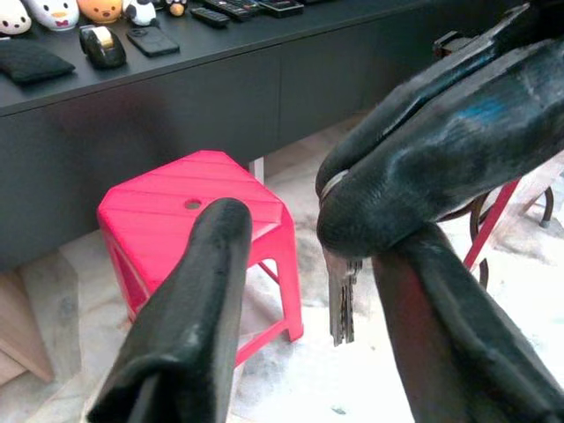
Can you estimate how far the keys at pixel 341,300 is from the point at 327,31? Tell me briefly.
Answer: Best guess: 981 millimetres.
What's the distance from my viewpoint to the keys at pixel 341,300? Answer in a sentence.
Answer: It's roughly 114 millimetres from the lens.
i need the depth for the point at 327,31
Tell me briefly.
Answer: Approximately 949 millimetres.
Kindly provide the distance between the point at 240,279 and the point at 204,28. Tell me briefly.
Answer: Roughly 941 millimetres.
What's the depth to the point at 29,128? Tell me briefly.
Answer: About 646 millimetres.
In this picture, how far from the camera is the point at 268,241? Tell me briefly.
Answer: 603 millimetres from the camera.
